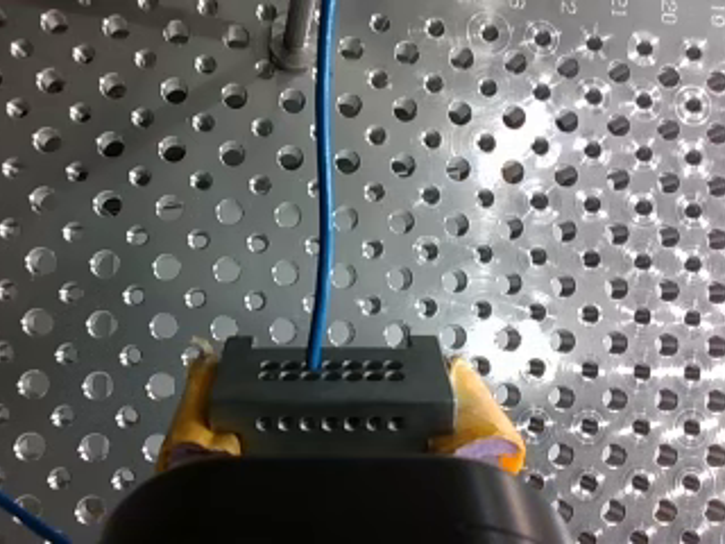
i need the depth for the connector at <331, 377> About 122 mm
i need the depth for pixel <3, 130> About 219 mm
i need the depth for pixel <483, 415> About 121 mm
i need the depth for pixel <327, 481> About 78 mm
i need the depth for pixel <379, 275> About 239 mm
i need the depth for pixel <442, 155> About 247 mm
